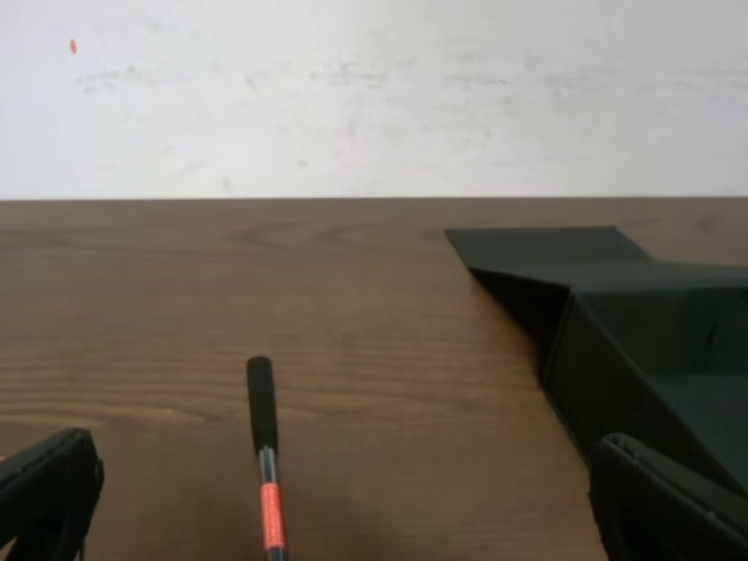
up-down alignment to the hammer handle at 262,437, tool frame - down: 5.6 in
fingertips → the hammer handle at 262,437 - 8.6 in
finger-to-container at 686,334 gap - 13.3 in
